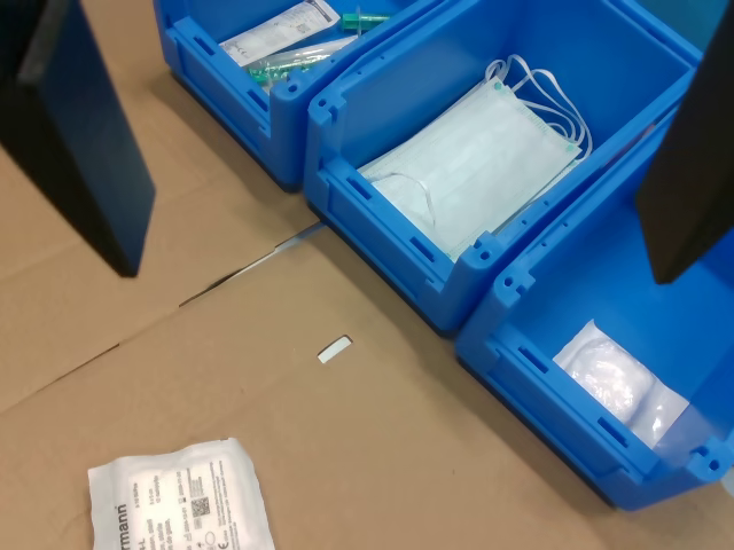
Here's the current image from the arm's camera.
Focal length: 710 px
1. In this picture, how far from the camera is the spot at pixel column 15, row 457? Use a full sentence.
The spot at pixel column 15, row 457 has a depth from the camera of 14.7 in.
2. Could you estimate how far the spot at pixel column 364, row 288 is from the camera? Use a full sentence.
The spot at pixel column 364, row 288 sits 19.4 in from the camera.
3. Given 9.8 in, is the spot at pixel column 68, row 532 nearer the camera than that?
no
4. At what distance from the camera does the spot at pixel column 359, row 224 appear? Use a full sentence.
The depth of the spot at pixel column 359, row 224 is 18.6 in.
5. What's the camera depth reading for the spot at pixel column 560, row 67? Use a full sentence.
The spot at pixel column 560, row 67 is at a depth of 21.8 in.
